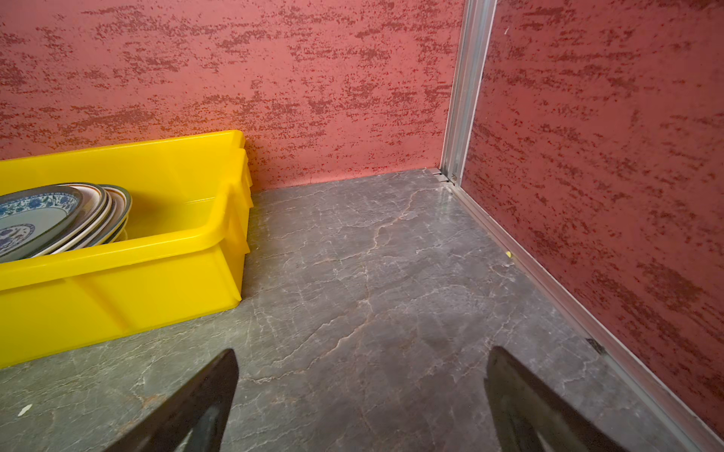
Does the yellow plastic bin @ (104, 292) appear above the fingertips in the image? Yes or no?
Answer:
yes
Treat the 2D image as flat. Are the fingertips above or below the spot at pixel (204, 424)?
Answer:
above
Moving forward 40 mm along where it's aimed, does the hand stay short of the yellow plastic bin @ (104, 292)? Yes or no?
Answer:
yes
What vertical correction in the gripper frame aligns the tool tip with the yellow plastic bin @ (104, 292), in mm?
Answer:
down: 46 mm
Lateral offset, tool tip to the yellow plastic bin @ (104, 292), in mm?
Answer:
left: 198 mm
